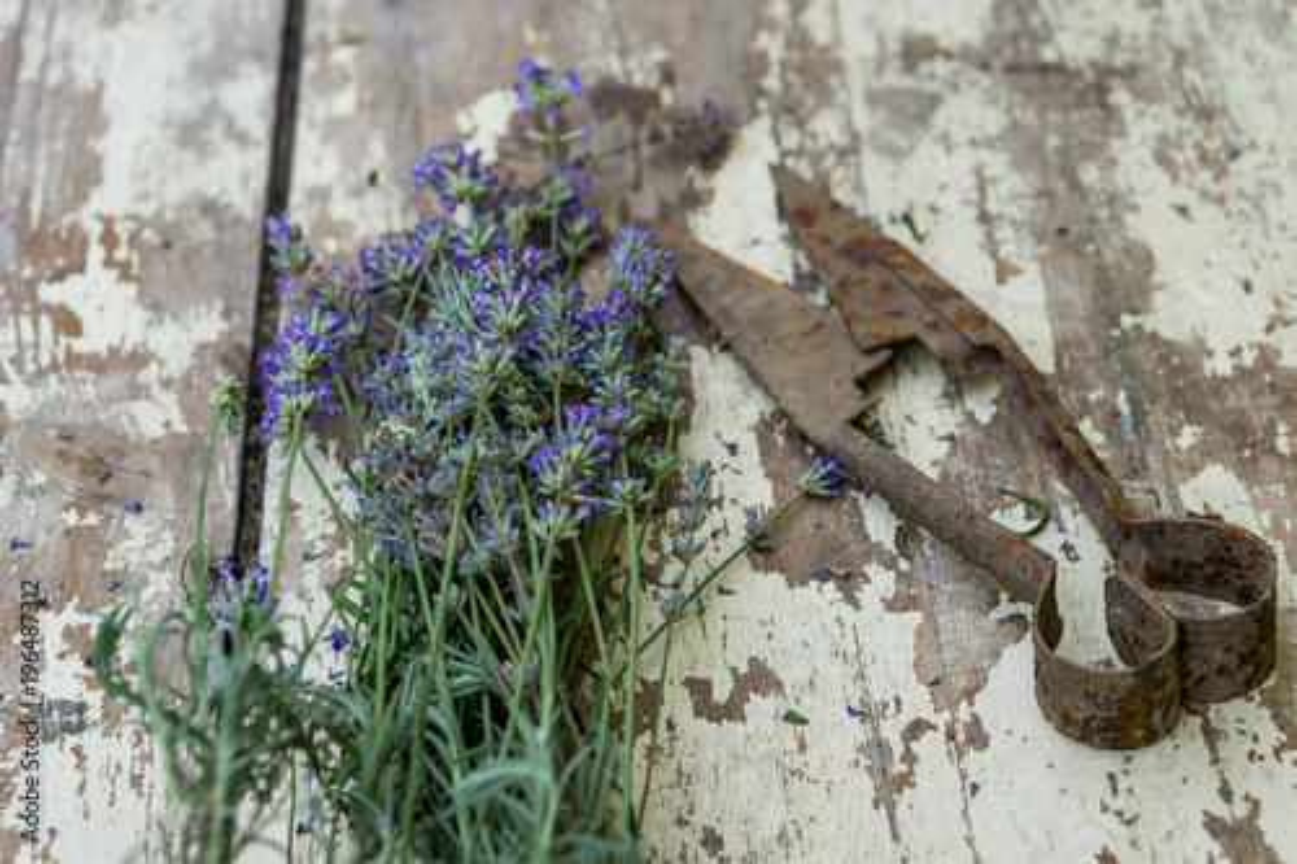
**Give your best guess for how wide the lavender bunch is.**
15.0 cm

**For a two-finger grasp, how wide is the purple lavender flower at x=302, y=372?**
2.4 cm

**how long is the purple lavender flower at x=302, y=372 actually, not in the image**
4.5 cm

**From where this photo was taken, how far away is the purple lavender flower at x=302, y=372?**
65.9 cm

